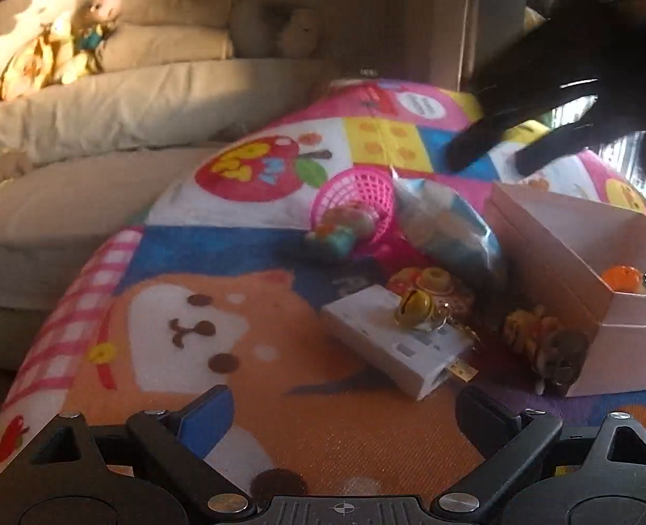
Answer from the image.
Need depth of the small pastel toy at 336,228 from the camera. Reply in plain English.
Measured from the camera, the small pastel toy at 336,228 is 0.297m away.
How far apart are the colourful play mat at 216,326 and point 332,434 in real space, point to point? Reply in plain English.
The straight-line distance between the colourful play mat at 216,326 and point 332,434 is 0.099m.
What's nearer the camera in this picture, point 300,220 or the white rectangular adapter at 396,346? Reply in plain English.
Comparing point 300,220 and the white rectangular adapter at 396,346, the smaller distance from the camera belongs to the white rectangular adapter at 396,346.
